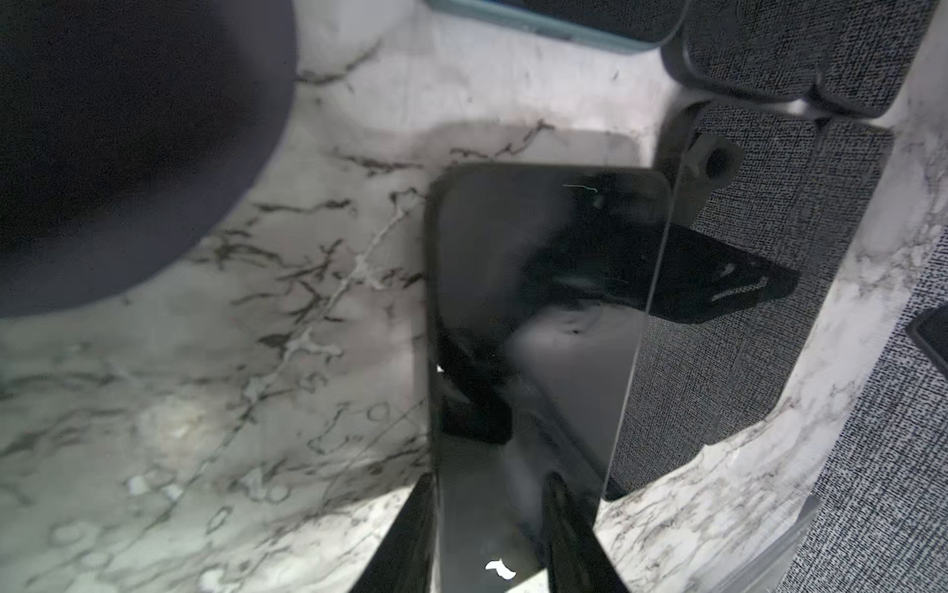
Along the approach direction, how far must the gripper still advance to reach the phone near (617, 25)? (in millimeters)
About 29 millimeters
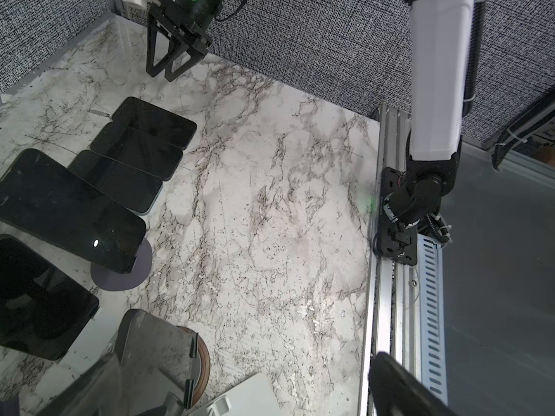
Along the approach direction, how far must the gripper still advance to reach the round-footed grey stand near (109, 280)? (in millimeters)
About 230 millimeters
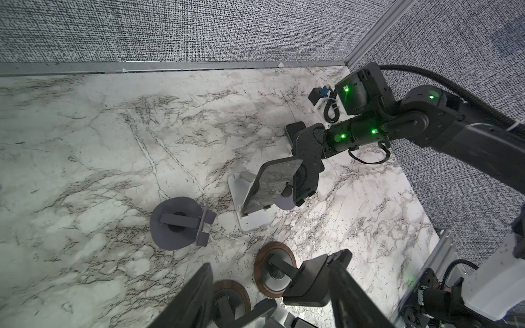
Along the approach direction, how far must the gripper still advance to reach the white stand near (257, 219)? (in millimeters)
About 234 millimeters
